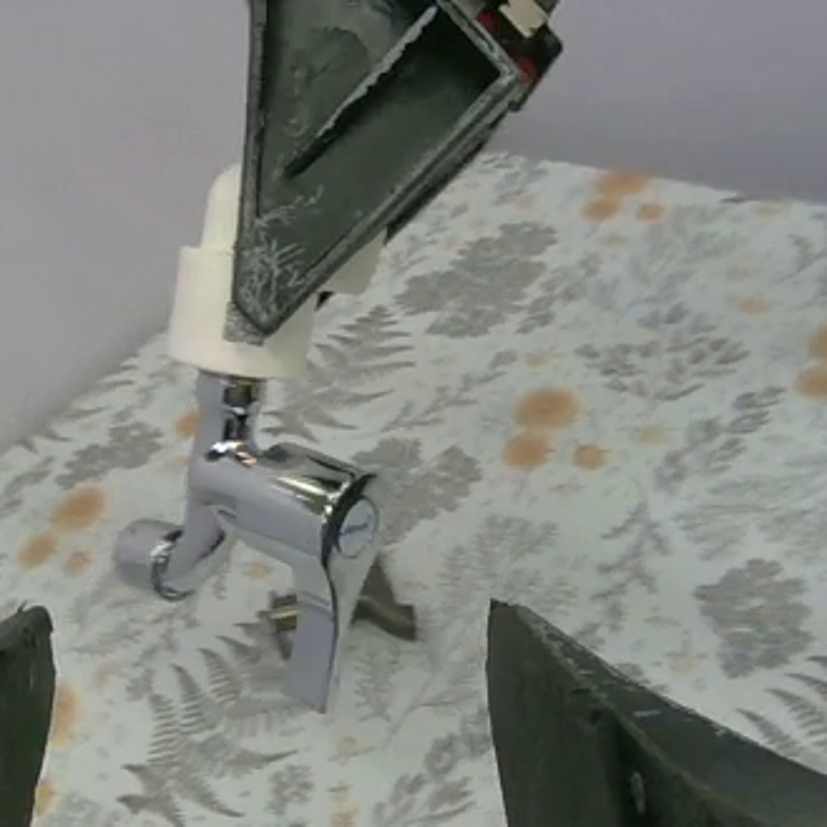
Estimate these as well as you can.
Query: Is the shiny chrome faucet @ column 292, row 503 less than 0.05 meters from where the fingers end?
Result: No.
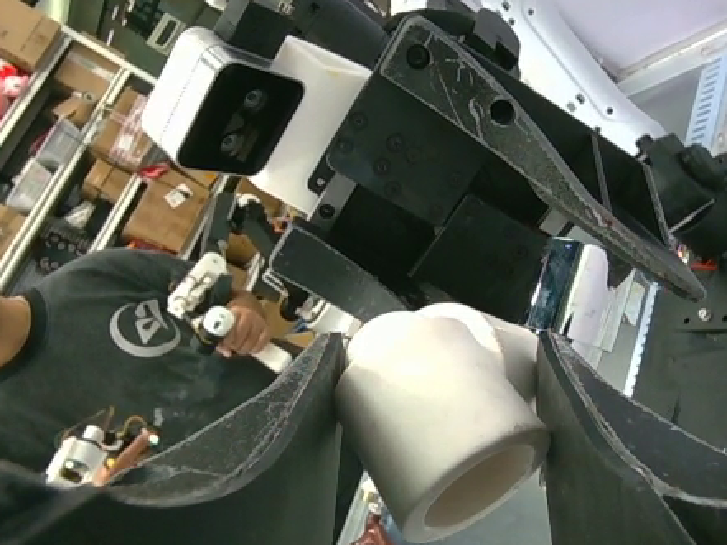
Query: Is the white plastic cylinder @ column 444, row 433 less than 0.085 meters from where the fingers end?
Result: Yes.
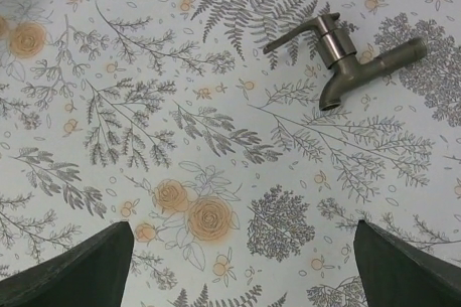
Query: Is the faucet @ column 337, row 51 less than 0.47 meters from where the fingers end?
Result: Yes.
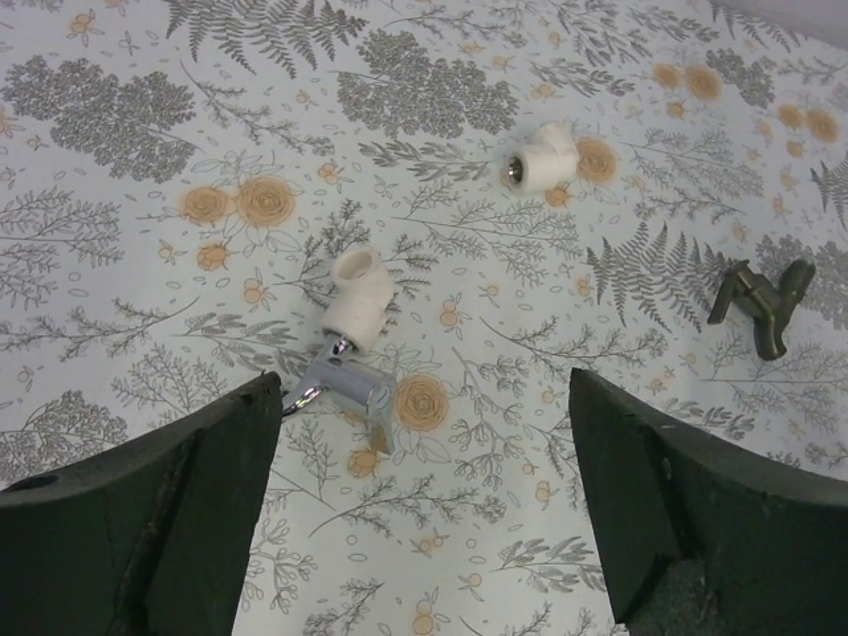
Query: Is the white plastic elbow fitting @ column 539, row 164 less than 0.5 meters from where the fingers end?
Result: Yes.
